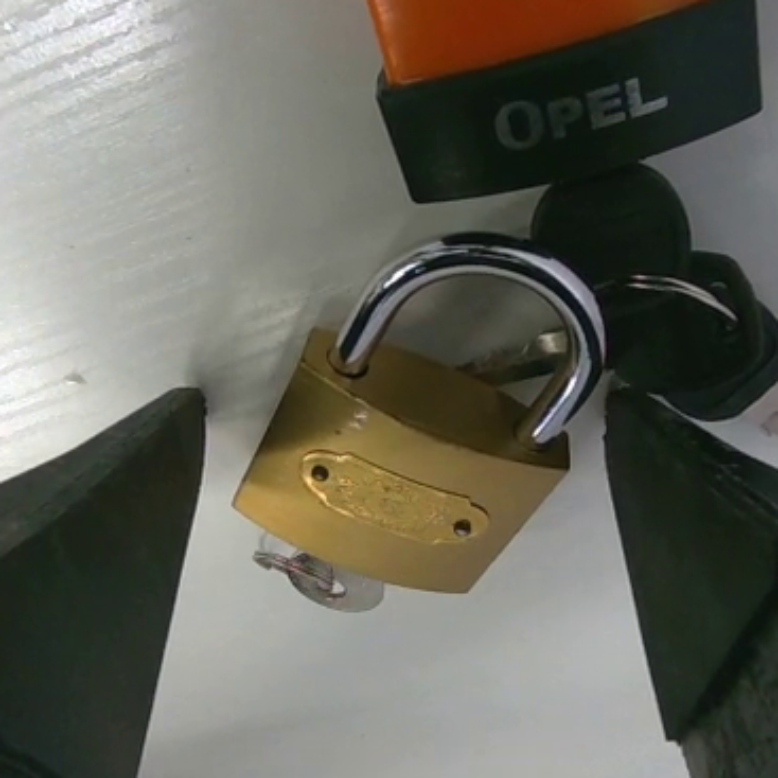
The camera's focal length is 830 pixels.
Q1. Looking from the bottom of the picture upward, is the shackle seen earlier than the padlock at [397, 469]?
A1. no

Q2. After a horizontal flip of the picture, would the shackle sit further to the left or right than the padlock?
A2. left

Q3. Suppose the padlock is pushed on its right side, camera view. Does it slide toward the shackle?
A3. no

